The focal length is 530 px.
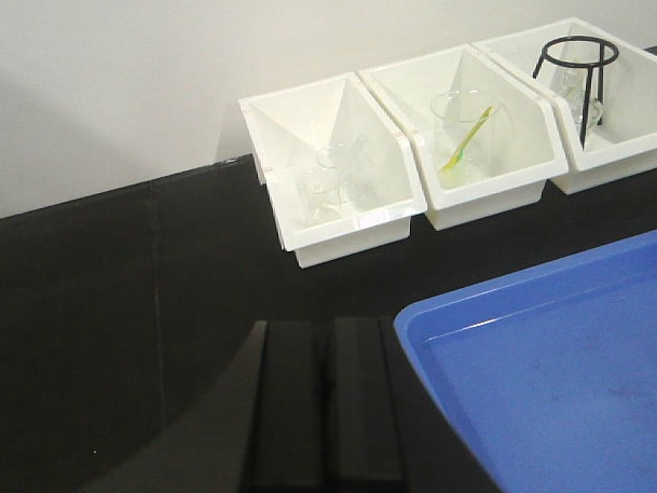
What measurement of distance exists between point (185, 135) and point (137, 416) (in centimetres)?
39.6

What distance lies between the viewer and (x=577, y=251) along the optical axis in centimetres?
55.4

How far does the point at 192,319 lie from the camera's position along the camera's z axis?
555 millimetres

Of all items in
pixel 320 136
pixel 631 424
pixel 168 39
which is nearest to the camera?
pixel 631 424

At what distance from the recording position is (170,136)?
728mm

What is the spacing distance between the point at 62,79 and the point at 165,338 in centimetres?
35.2

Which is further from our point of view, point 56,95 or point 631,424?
point 56,95

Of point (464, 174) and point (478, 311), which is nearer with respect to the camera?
point (478, 311)

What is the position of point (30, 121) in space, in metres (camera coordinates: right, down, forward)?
(-0.374, -0.158, 0.665)

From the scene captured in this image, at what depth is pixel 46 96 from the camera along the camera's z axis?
651 millimetres

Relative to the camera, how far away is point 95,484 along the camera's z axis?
0.07m

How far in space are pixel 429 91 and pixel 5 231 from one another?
59.5 cm

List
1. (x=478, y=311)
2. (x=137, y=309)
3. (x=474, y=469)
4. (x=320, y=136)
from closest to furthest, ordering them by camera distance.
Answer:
(x=474, y=469)
(x=478, y=311)
(x=137, y=309)
(x=320, y=136)

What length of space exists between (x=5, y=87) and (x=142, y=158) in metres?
0.18

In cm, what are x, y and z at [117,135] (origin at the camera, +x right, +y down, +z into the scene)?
(-28.2, -14.9, 70.7)

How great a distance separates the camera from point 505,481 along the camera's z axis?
0.40 m

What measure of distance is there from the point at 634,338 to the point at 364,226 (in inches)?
10.15

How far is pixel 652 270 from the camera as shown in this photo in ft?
1.70

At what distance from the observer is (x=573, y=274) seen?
500 mm

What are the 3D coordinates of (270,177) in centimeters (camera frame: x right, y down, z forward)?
(-5.9, -7.0, 53.4)

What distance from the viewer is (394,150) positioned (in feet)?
1.83

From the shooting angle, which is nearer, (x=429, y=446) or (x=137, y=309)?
(x=429, y=446)

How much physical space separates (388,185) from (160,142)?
13.34 inches
